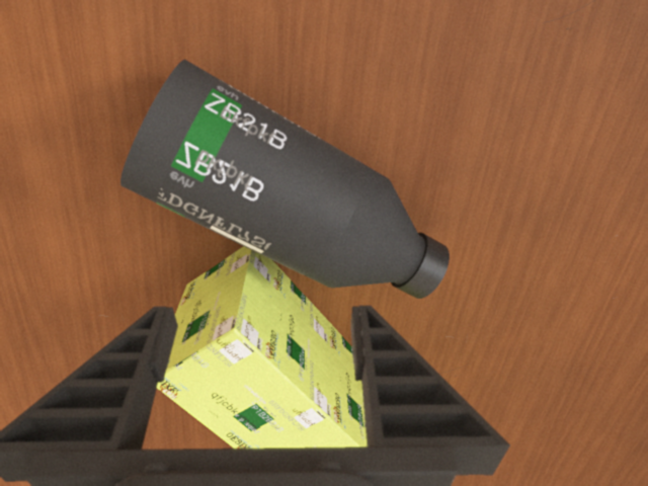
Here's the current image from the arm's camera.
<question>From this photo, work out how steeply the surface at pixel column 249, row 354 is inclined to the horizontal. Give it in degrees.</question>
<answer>About 1 deg</answer>
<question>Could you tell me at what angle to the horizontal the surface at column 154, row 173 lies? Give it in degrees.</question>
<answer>About 13 deg</answer>
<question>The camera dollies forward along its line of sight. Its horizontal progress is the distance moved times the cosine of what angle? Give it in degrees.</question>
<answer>About 60 deg</answer>
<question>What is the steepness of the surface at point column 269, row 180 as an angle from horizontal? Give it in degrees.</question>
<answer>About 26 deg</answer>
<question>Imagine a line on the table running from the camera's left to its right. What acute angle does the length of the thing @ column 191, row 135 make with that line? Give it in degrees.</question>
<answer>About 31 deg</answer>
